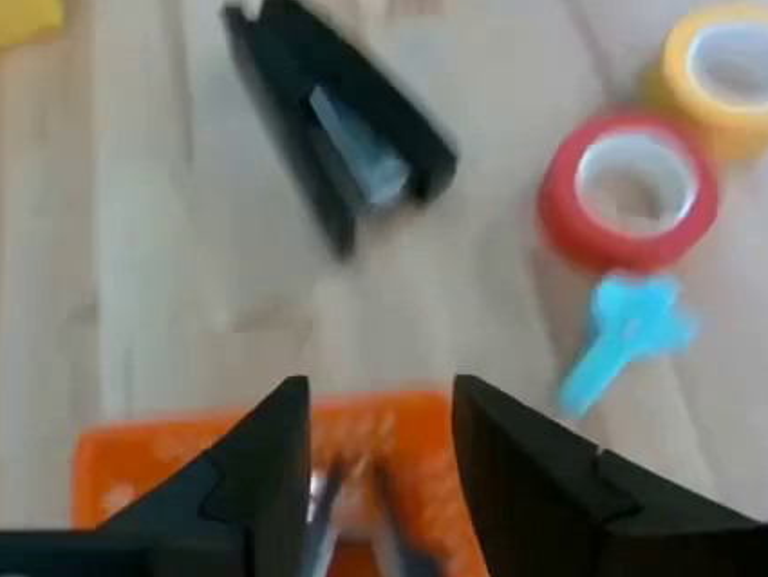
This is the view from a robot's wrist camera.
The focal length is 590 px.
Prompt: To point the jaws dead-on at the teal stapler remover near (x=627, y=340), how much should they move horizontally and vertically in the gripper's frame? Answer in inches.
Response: Right 3.3 inches, down 0.8 inches

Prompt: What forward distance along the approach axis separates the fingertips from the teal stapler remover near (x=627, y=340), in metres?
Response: 0.083 metres

